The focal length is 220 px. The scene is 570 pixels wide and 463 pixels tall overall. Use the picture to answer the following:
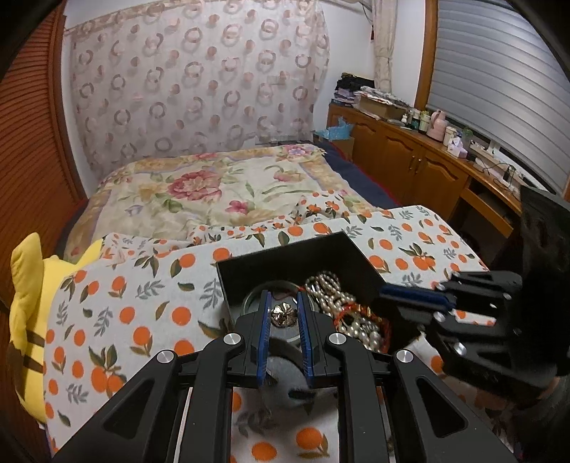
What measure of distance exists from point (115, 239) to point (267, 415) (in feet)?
1.85

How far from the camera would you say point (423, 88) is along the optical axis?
123.6 centimetres

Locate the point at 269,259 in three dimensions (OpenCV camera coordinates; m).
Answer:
(-0.014, 0.015, 0.196)

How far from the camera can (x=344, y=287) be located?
0.750 feet

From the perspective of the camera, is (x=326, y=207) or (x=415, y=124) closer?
(x=326, y=207)

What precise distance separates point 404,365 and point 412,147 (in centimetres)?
158.4

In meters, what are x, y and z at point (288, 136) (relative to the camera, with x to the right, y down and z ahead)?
(0.040, -1.012, 1.924)

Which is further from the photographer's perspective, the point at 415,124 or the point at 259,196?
the point at 415,124

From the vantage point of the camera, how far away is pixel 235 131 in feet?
5.79

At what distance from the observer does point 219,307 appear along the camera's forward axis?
206 millimetres

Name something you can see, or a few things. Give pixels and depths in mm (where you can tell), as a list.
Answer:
- black open box (285, 258): 204 mm
- small gold flower brooch (283, 315): 126 mm
- floral bedspread (214, 192): 882 mm
- wooden cabinet (410, 160): 1261 mm
- red cord bracelet (351, 308)
- yellow plush toy (29, 303)

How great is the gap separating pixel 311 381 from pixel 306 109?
2190 millimetres

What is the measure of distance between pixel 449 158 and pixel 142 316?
1502 mm

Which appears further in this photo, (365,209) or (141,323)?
(365,209)

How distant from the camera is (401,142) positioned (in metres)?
1.28

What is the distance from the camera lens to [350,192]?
935 millimetres

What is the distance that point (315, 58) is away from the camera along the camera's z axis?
146.0 cm

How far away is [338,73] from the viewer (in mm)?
1644
